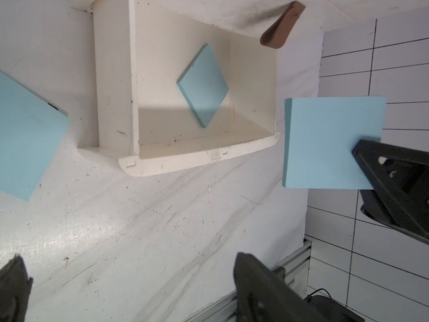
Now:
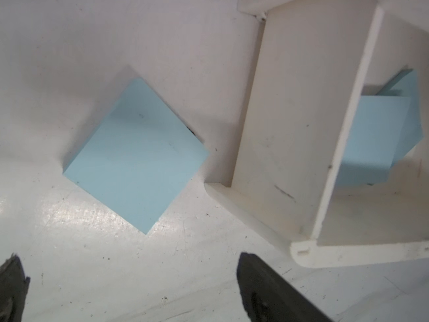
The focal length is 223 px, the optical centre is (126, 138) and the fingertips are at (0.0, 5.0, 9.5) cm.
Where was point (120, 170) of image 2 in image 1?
out of view
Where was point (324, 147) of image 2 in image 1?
[128, 90]
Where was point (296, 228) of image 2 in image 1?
[128, 153]
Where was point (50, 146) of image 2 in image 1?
out of view
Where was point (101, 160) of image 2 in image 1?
out of view
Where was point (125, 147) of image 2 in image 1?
out of view
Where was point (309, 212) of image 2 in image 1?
[130, 137]
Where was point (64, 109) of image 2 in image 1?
out of view
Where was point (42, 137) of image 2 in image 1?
out of view
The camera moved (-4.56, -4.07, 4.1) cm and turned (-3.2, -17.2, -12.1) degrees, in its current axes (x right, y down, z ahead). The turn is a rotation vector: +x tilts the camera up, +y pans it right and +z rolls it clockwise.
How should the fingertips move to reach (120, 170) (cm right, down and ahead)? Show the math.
Same point in image 1: out of view, so can't triangulate
Depth ≈ 15.2 cm
Right of the camera = (x − centre x) × depth / focal length = (120 − 126) × 15.2 / 223 = -0.4 cm
Down from the camera = (y − centre y) × depth / focal length = (170 − 138) × 15.2 / 223 = 2.2 cm
From the fingertips = (right, down, depth) − fingertips = (-0.4, 2.2, 15.2) − (0.0, 5.0, 9.5) = (-0.4, -2.8, 5.7) cm
Between the fingers? no
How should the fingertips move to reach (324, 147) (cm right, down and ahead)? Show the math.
Same point in image 1: (128, 90)
Lens distortion: small
Without the rotation = (128, 90) rotated by (3.2, 17.2, 12.1) degrees = (210, 83)
Parallax in x = 210 − 324 = -114 px
Pixels from centre = 210 − 126 = 84 px
Depth = (focal length × move right − pixels from centre × move ahead) / parallax = (223 × (-4.56) − 84 × 4.1) / (-114) = (-1016.88 − 344.4) / (-114) = -1361.28 / (-114) = 11.9 cm
Right of the camera = (x − centre x) × depth / focal length = (324 − 126) × 11.9 / 223 = 10.6 cm
Down from the camera = (y − centre y) × depth / focal length = (147 − 138) × 11.9 / 223 = 0.5 cm
From the fingertips = (right, down, depth) − fingertips = (10.6, 0.5, 11.9) − (0.0, 5.0, 9.5) = (10.6, -4.5, 2.4) cm
Between the fingers? no
